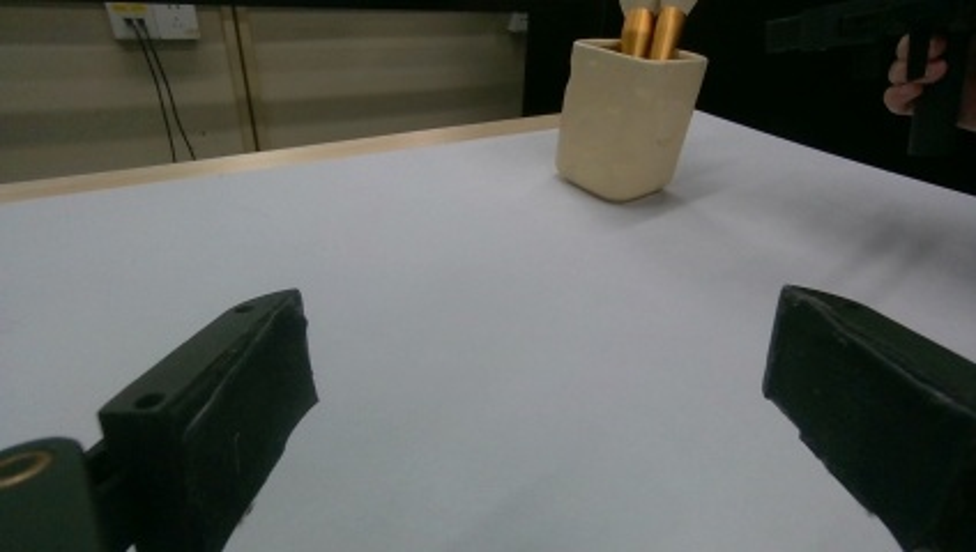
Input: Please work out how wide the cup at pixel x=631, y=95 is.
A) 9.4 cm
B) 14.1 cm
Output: A
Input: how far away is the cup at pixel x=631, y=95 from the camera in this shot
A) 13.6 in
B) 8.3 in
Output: A
